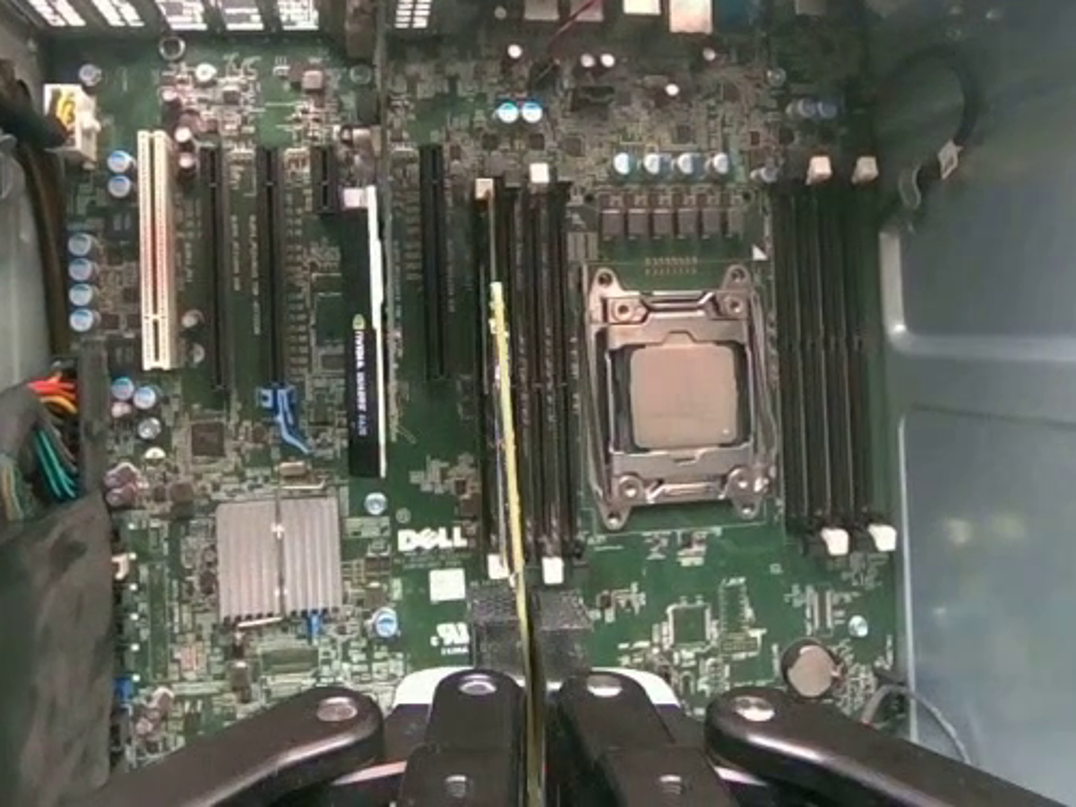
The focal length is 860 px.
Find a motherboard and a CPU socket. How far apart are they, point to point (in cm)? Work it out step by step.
Motherboard: pixel (470, 317), depth ≈ 33.2 cm
CPU socket: pixel (676, 418), depth ≈ 33.4 cm
Offset in the image plane ≈ 9.0 cm
Depth offset = 33.4 - 33.2 = 0.2 cm
Distance = sqrt(offset in the image plane^2 + depth offset^2) = sqrt(9.0^2 + 0.2^2) = 9.0 cm
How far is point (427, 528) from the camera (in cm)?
32.7
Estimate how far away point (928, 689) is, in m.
0.337
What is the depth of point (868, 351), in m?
0.353
